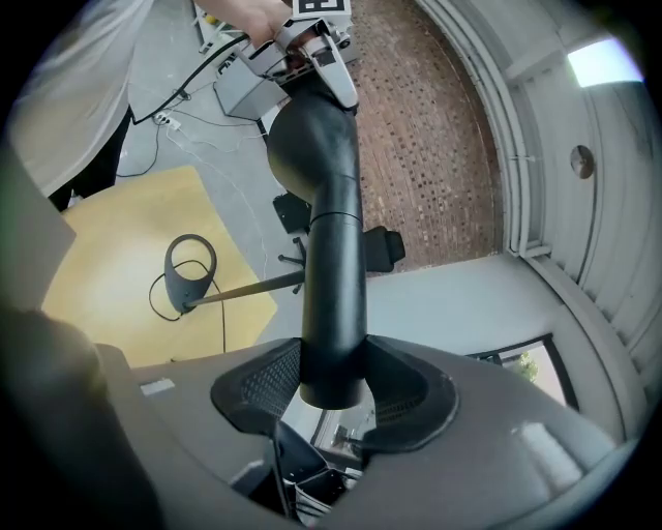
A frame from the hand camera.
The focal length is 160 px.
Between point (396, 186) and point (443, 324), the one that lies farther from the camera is point (396, 186).
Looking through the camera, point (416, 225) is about 1695mm away.
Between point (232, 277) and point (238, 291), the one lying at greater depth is point (232, 277).
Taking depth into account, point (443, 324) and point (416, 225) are 1129mm apart.
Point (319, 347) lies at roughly 97mm from the camera.
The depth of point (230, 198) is 1217mm.
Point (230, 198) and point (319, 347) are 1591mm apart.
